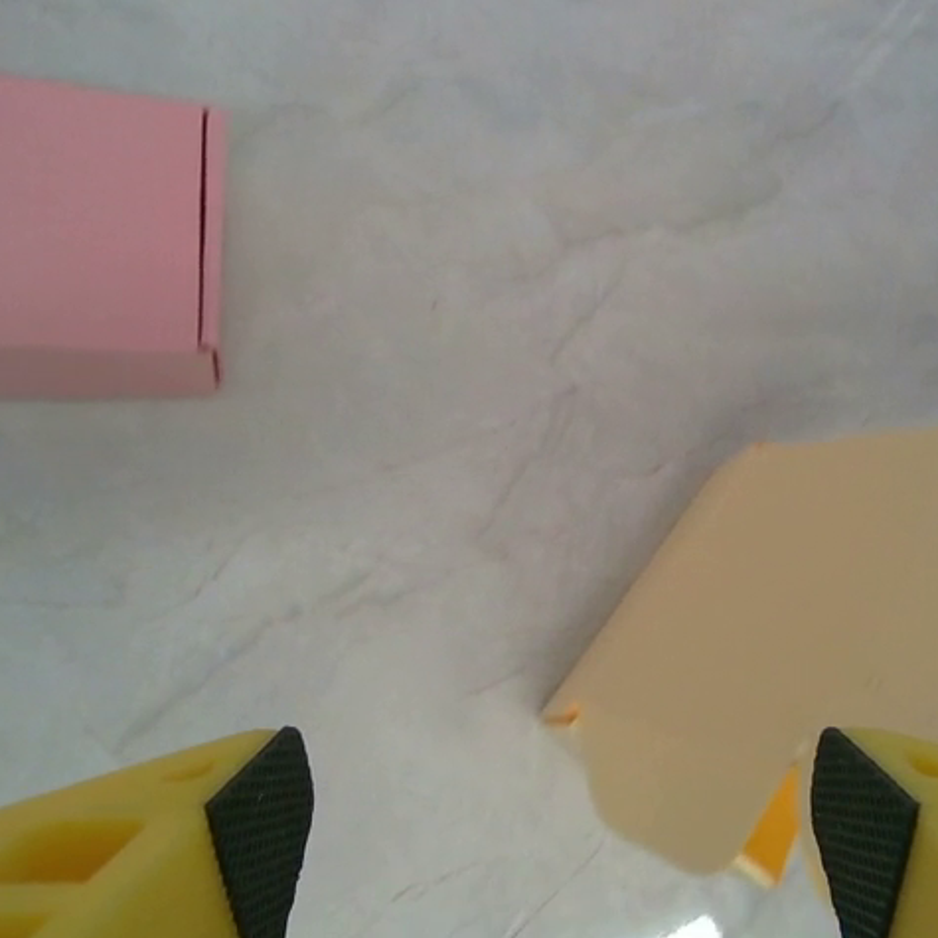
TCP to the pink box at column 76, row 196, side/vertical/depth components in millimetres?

left 168, up 42, forward 218

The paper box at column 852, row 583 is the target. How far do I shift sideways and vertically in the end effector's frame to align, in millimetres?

right 94, down 66

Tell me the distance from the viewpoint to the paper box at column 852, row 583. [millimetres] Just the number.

245

